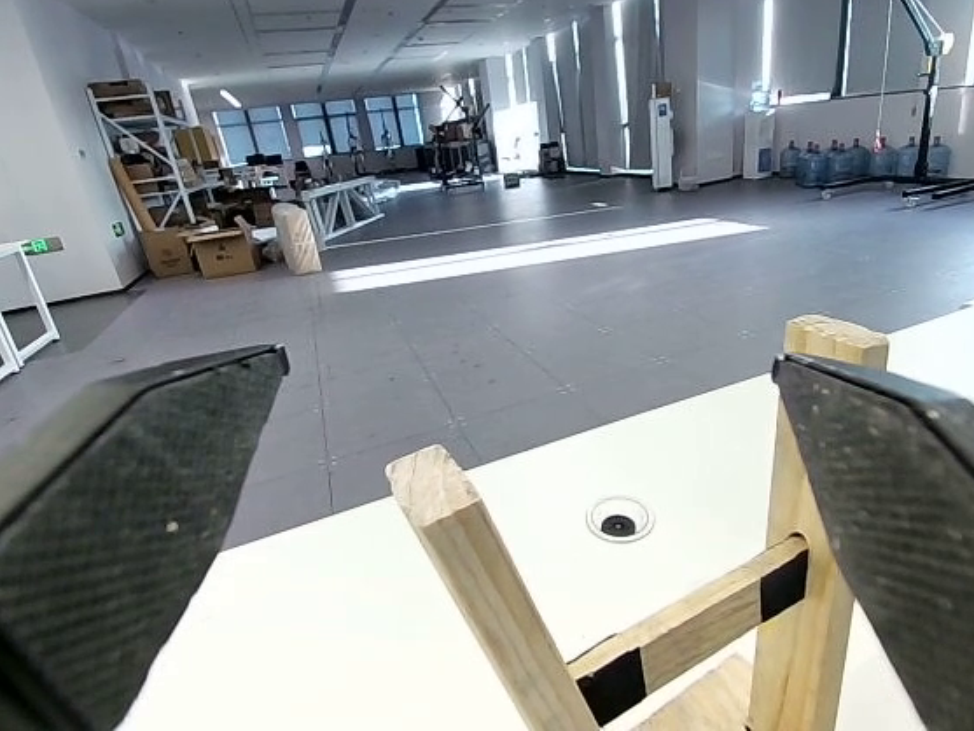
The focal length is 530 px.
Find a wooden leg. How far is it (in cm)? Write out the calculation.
Pixel: (446, 513)
Endpoints: (464, 613), (520, 581)
Apparent size = sqrt((520 - 464)**2 + (613 - 581)**2) = 64 px
Real size ~ 1.7 cm
Distance from the camera = focal length * real size / apparent size = 530 * 1.7 / 64 = 14.1 cm
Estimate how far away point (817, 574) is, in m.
0.21
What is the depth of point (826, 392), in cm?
7.8
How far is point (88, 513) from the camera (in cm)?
5.4
